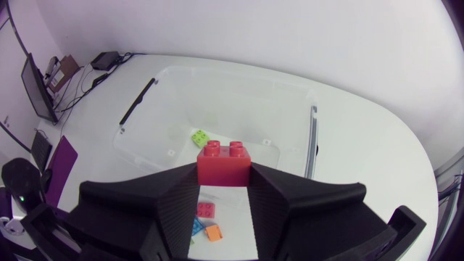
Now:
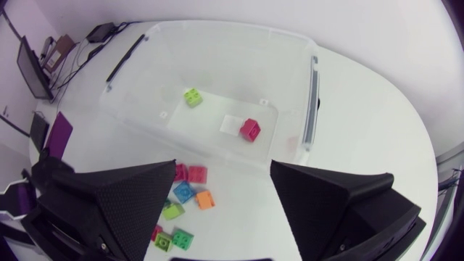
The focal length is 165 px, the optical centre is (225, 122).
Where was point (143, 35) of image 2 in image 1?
[153, 79]
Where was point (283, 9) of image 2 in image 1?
[283, 46]
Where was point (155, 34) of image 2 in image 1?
[164, 77]
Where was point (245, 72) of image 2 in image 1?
[250, 116]
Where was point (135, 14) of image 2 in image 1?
[140, 46]
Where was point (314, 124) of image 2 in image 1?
[313, 169]
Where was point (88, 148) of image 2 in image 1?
[95, 178]
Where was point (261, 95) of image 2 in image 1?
[264, 136]
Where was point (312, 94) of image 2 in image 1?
[311, 140]
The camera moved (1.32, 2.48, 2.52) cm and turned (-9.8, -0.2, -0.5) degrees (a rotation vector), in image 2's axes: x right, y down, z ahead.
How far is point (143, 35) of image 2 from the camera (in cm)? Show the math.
Match in image 1: (153, 79)
Lens distortion: too large to triangulate
Depth by eye ≈ 23.3 cm
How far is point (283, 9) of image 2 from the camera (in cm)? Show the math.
Match in image 1: (283, 46)
Lens distortion: too large to triangulate
Depth by eye ≈ 37.3 cm
